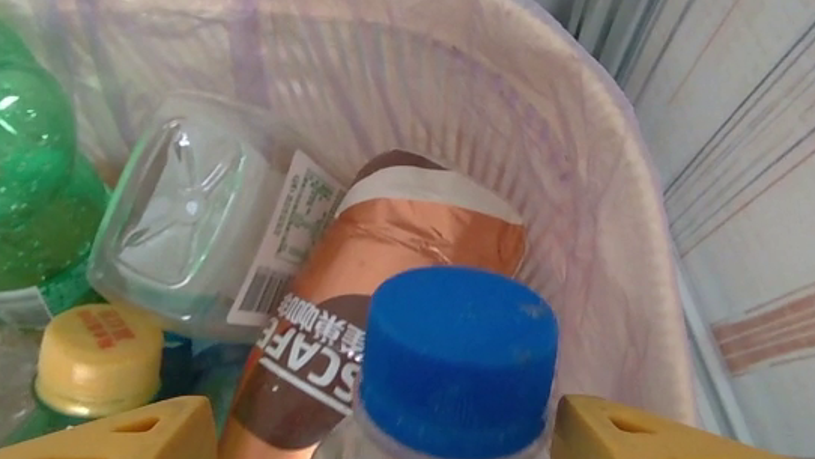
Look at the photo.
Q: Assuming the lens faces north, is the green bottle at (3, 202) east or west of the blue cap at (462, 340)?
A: west
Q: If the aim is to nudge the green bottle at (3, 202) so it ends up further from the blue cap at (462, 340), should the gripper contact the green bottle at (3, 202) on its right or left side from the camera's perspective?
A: right
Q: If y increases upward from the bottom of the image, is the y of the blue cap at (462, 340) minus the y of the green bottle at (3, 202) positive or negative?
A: negative
